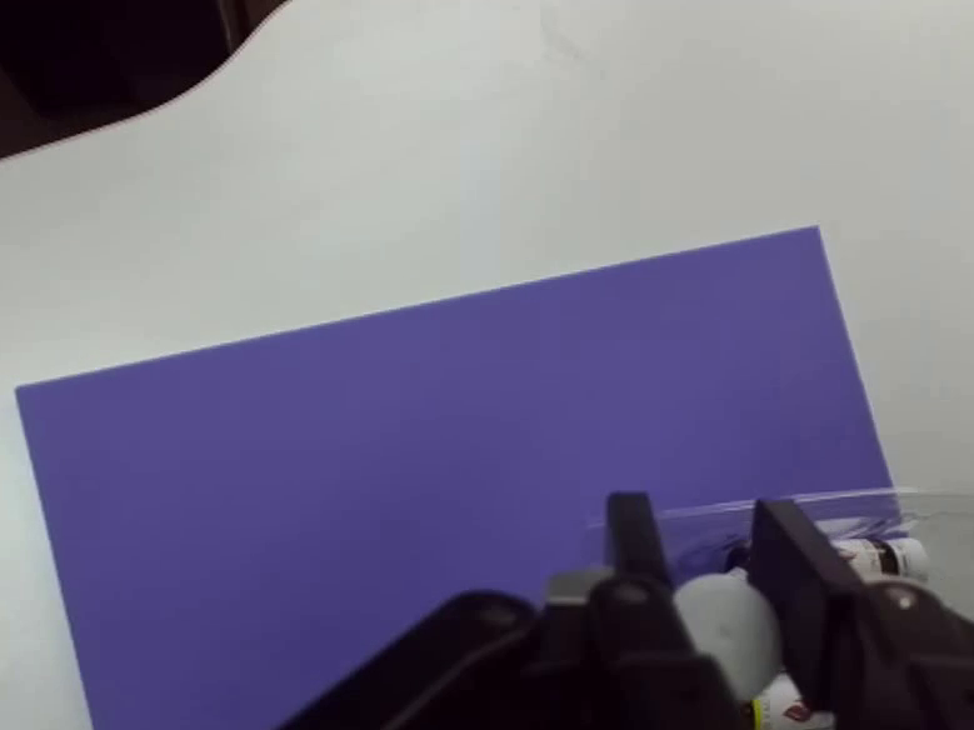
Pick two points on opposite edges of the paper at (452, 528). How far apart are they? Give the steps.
Real span ~ 32.9 cm
Edges: (69, 619), (874, 430)
Span in the image = sqrt((874 - 69)**2 + (619 - 430)**2) = 827 px
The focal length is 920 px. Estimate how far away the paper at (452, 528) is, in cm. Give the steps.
Distance = focal length * real span / span in the image = 920 * 32.9 / 827 = 36.6 cm
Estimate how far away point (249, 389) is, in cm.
34.7
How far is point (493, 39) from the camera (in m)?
0.377
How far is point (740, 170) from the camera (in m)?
0.396
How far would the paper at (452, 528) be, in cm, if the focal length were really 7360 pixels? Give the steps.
Distance = focal length * real span / span in the image = 7360 * 32.9 / 827 = 292.8 cm
